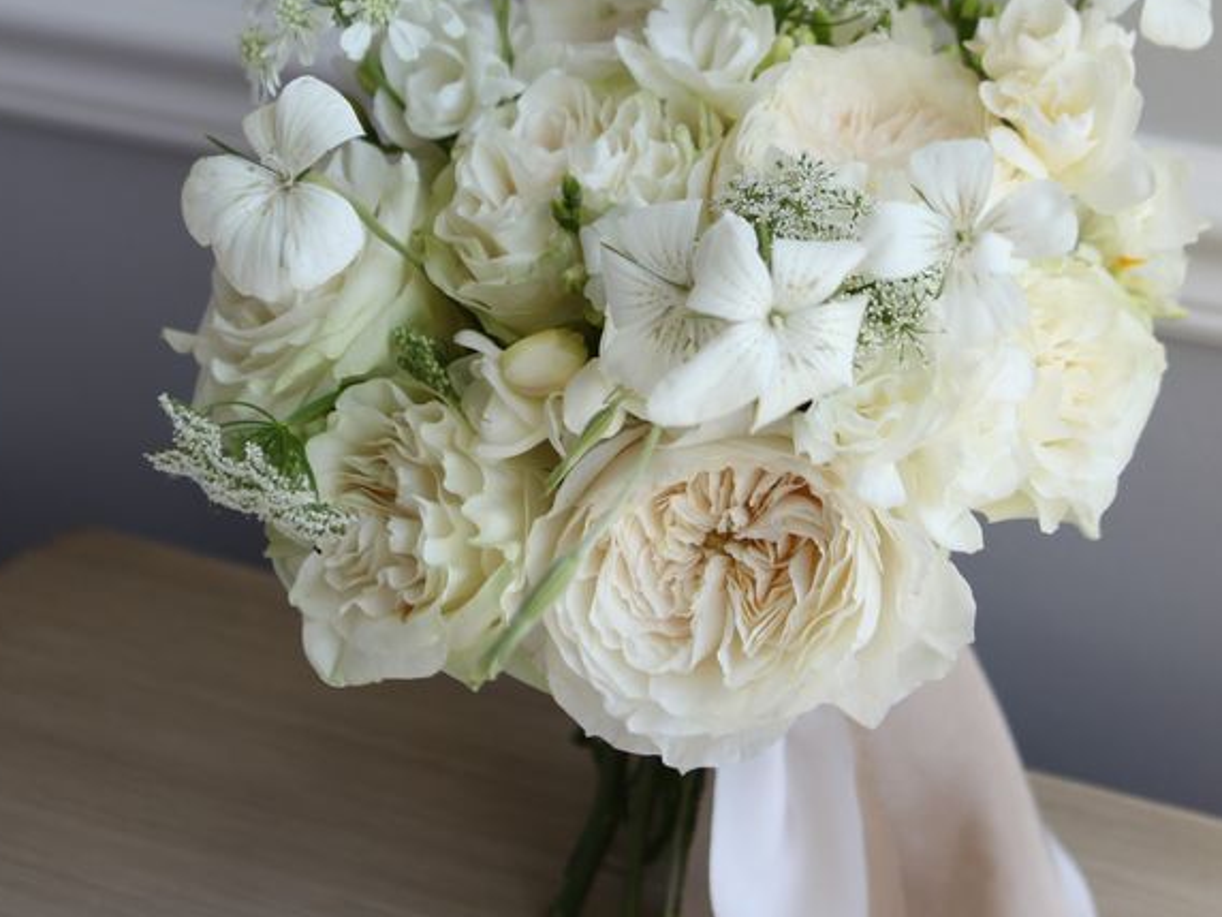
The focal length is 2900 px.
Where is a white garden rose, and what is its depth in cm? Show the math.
Location: (733, 601)
Edges: (530, 573), (970, 605)
Span in the image = sqrt((970 - 530)^2 + (605 - 573)^2) = 441 px
Physical span ≈ 9.7 cm
Distance = focal length * physical span / span in the image = 2900 * 9.7 / 441 = 63.8 cm
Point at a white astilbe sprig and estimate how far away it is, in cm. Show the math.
Location: (246, 475)
Edges: (161, 405), (345, 529)
Span in the image = sqrt((345 - 161)^2 + (529 - 405)^2) = 222 px
Physical span ≈ 4.8 cm
Distance = focal length * physical span / span in the image = 2900 * 4.8 / 222 = 62.7 cm
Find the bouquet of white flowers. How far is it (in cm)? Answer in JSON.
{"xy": [691, 283], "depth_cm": 61.3}
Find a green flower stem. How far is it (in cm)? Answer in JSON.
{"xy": [674, 894], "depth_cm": 75.3}
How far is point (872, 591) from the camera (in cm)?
62.5
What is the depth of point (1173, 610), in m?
0.90
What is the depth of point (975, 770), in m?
0.77
